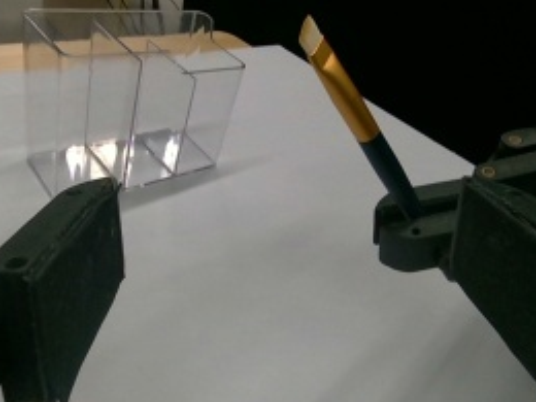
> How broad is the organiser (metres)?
0.132 meters
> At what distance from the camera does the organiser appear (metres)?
0.248 meters, roughly.
